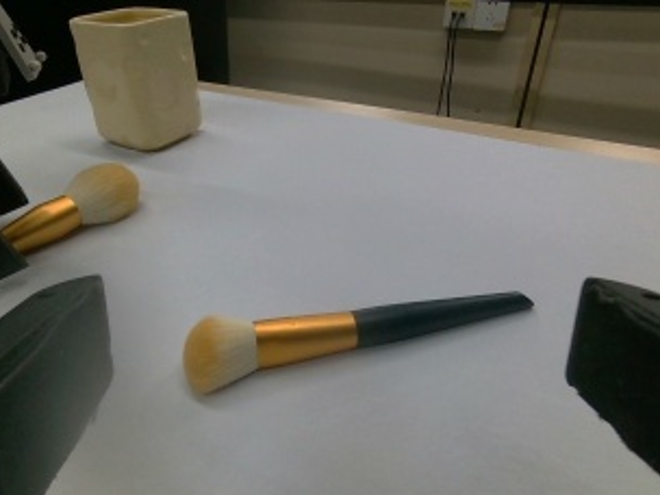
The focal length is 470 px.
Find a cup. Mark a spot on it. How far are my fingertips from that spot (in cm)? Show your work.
Where the fingertips would meet: at (331, 287), depth ≈ 11.2 cm
Cup: at (137, 74), depth ≈ 38.8 cm
Forward = object depth − fingertip depth = 38.8 − 11.2 = 27.6 cm
Right of the fingertips ≈ -13.8 cm
Down from the fingertips ≈ -15.9 cm
Total distance = √(forward² + right² + down²) = √(27.6² + (-13.8)² + (-15.9)²) = 34.7 cm
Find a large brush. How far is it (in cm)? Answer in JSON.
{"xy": [68, 213], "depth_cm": 30.4}
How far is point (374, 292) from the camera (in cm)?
25.5
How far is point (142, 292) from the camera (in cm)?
26.3
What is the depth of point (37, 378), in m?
0.07
